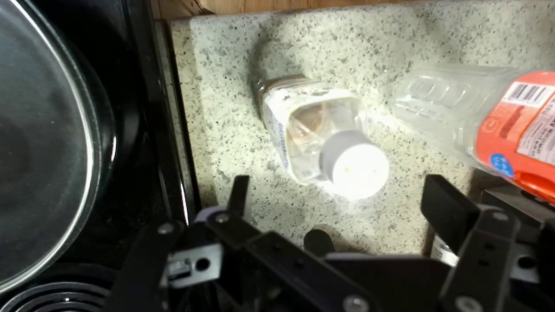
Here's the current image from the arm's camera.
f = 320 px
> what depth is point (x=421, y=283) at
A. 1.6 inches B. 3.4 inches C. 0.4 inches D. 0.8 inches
B.
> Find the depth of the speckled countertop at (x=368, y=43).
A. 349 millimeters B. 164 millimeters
A.
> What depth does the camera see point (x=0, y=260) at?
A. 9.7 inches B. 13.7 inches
A.
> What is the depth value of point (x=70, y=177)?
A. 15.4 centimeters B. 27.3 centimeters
B.
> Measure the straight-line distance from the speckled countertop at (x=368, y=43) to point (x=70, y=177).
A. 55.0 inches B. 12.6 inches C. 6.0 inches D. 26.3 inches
B.
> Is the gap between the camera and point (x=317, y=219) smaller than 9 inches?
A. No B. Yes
A.
